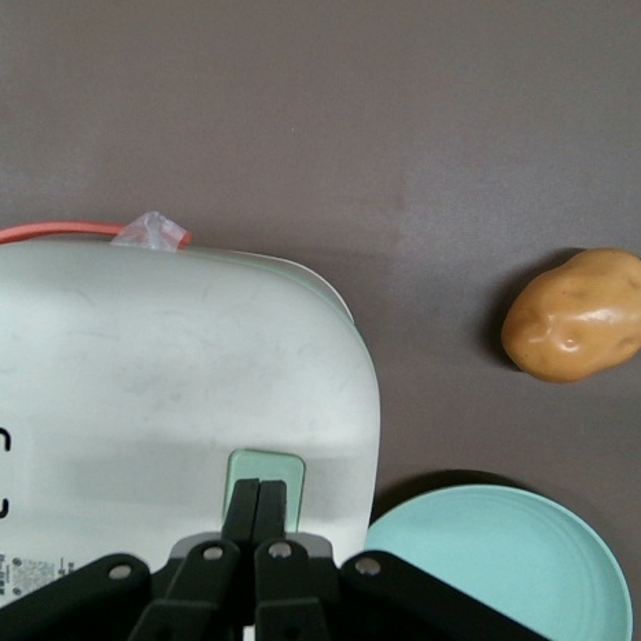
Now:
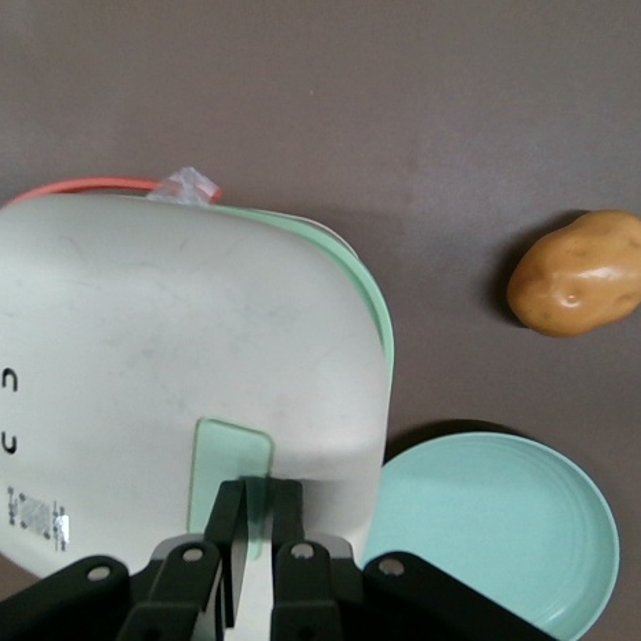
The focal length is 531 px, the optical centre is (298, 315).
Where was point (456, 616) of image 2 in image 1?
on the gripper
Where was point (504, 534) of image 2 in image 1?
[506, 593]
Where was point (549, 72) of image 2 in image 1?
[538, 107]
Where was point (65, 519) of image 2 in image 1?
hidden
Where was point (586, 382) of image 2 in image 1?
[588, 428]
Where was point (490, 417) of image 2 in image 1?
[487, 467]
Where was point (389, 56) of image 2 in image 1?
[372, 93]
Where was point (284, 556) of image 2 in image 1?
on the gripper
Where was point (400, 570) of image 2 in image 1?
on the gripper
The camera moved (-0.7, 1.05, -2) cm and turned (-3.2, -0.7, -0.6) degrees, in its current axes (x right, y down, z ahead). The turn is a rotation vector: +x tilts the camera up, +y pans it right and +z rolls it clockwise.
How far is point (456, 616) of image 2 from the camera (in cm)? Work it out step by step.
Same point in image 1: it moves with the camera, so can't triangulate
Depth ≈ 8.7 cm
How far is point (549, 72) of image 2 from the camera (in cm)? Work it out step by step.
Same point in image 1: (538, 107)
Lens distortion: small
Corrected for the turn = (538, 107) rotated by (3.2, 0.7, 0.6) degrees = (554, 73)
Parallax in x = 554 - 549 = 5 px, too small to triangulate
Depth ≈ 33.9 cm
